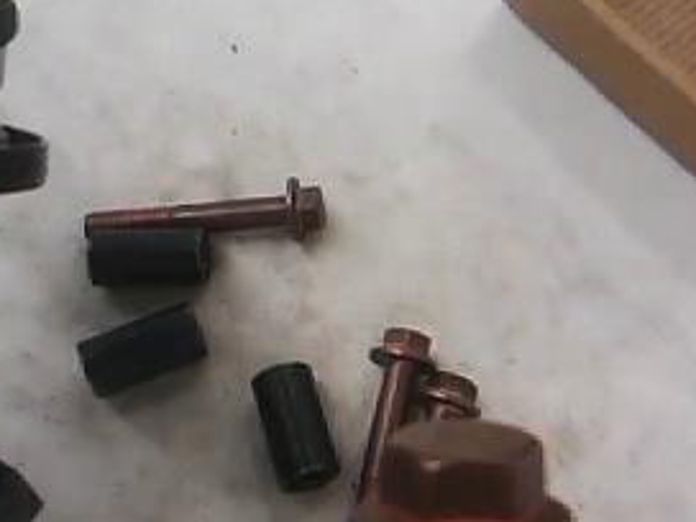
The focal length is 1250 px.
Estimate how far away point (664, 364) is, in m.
0.380
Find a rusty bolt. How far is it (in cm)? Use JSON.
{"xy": [456, 495], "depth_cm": 11.0}
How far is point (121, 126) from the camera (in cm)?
41.3
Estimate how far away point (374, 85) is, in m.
0.420
